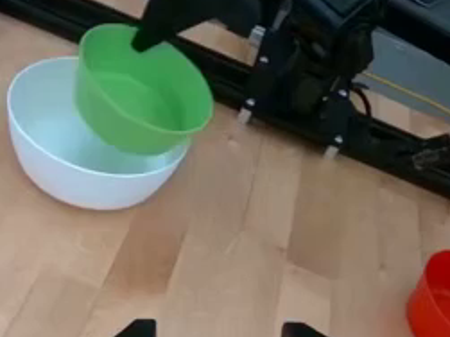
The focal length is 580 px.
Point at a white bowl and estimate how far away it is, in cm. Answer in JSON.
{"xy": [95, 176], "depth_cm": 45.1}
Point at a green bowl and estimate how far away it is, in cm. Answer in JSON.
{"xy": [144, 101], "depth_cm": 50.0}
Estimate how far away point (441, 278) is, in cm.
54.5
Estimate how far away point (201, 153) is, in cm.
59.6
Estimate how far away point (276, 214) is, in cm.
56.7
